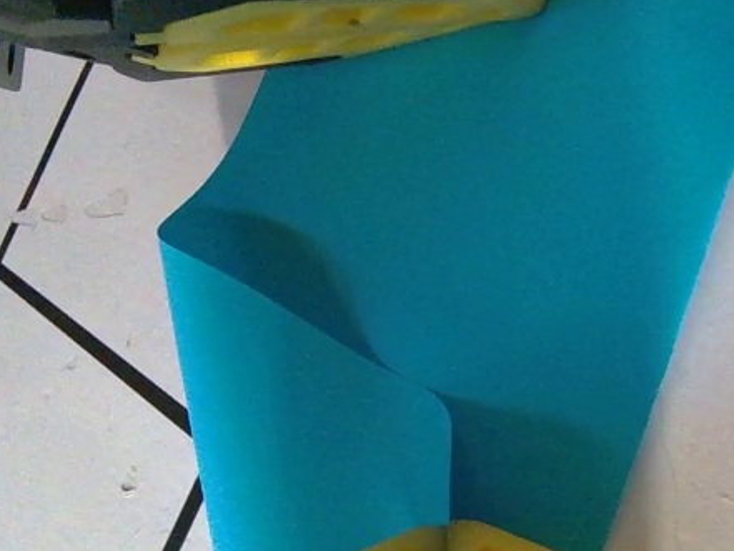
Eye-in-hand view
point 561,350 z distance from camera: 9.0 centimeters
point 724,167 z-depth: 8.5 centimeters
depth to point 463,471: 9.3 centimeters
